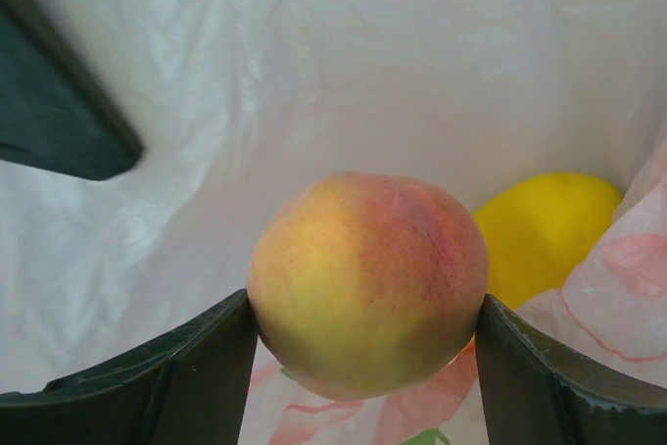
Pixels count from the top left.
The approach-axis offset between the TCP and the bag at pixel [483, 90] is 14.1 cm.
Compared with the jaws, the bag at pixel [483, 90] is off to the right.
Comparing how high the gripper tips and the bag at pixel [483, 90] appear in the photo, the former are lower.
